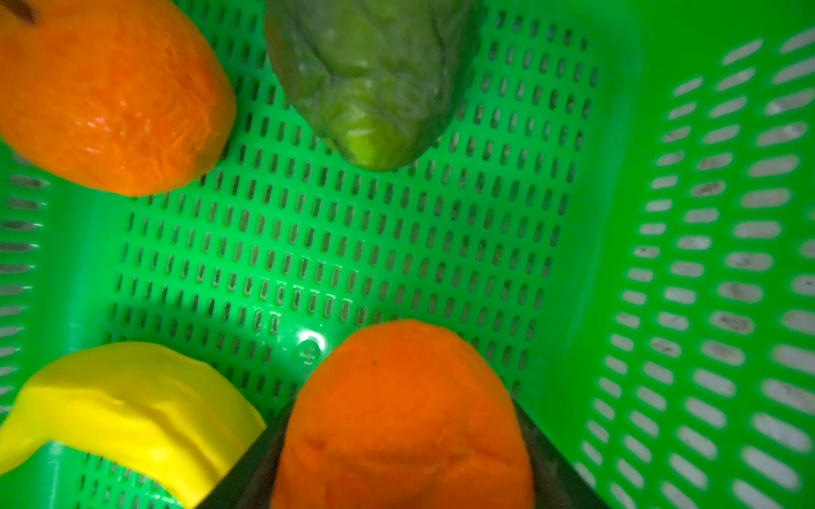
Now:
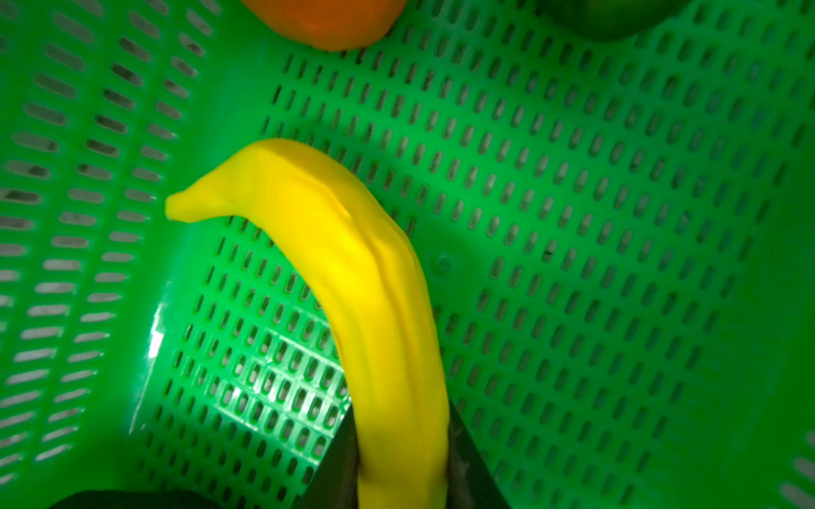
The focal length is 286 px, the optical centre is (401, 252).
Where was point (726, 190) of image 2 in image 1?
[516, 256]
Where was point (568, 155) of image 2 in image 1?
[394, 244]
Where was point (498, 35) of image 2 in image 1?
[321, 148]
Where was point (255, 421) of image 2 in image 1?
out of view
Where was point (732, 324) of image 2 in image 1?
[535, 359]
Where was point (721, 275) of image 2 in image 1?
[522, 323]
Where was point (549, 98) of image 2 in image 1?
[373, 197]
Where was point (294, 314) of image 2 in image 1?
hidden
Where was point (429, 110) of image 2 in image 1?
[273, 220]
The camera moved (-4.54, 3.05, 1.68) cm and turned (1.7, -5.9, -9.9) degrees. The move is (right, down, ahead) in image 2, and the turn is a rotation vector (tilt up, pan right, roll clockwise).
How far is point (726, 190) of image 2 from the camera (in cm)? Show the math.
Same point in image 1: (516, 256)
Lens distortion: small
Corrected for the turn = (516, 256) rotated by (-1.7, 5.9, 9.9) degrees = (549, 288)
Shift in x = 549 - 726 = -177 px
Pixels from centre = 549 - 401 = 148 px
Depth = (focal length * move right - pixels from centre * move ahead) / shift = (286 * (-4.54) - 148 * 1.68) / (-177) = (-1298.44 - 248.64) / (-177) = -1547.08 / (-177) = 8.7 cm
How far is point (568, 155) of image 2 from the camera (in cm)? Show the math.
Same point in image 1: (394, 244)
Lens distortion: small
Corrected for the turn = (394, 244) rotated by (-1.7, 5.9, 9.9) degrees = (424, 254)
Shift in x = 424 - 568 = -144 px
Pixels from centre = 424 - 401 = 23 px
Depth = (focal length * move right - pixels from centre * move ahead) / shift = (286 * (-4.54) - 23 * 1.68) / (-144) = (-1298.44 - 38.64) / (-144) = -1337.08 / (-144) = 9.3 cm
